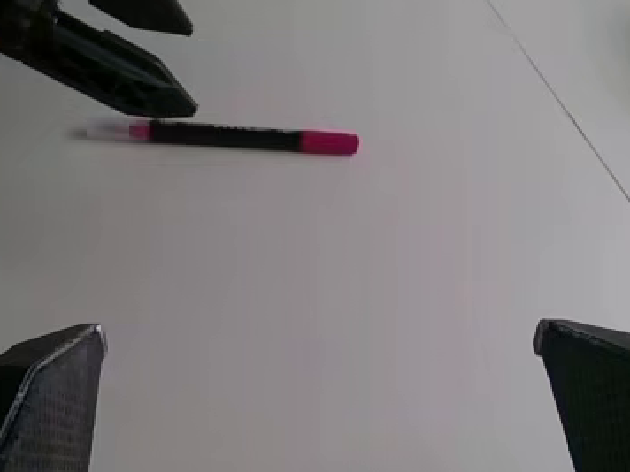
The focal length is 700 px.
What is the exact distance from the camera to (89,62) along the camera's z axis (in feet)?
0.949

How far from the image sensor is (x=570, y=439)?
0.097 metres

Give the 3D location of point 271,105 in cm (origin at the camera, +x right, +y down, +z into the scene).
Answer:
(-2.6, -7.5, 41.0)

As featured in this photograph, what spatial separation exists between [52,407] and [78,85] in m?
0.250

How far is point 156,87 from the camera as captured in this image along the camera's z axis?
0.310m

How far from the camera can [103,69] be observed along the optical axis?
29.3 centimetres

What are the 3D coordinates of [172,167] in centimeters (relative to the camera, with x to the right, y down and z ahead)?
(-7.2, -3.5, 35.4)

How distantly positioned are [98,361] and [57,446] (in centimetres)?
2.0

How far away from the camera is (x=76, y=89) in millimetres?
299

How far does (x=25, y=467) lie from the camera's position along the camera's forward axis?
0.213ft

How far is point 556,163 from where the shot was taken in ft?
1.377

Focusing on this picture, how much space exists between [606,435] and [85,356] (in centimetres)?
6.5

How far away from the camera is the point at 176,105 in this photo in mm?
322

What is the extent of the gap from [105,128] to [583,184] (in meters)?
0.262

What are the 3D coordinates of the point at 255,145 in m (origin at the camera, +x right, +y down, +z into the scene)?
(-0.032, -0.047, 0.377)

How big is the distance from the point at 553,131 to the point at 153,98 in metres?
0.248

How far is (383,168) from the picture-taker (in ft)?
1.269
